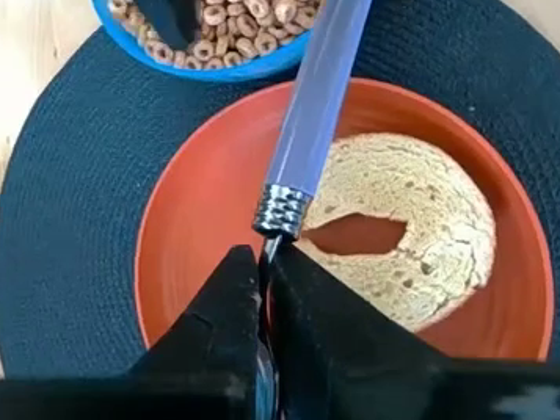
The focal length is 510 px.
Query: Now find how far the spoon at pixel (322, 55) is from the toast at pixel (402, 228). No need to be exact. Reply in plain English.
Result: They're about 16cm apart.
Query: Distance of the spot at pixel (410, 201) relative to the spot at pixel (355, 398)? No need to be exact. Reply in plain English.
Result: It's about 20cm.
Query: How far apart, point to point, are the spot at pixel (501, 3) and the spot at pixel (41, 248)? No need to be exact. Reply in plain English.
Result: That's roughly 32cm.
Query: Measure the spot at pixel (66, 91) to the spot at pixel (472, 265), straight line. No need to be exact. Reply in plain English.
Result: approx 28cm
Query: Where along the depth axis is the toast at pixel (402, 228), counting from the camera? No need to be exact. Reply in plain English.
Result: Depth: 25cm.
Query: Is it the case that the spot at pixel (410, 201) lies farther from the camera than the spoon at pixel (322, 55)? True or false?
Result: true
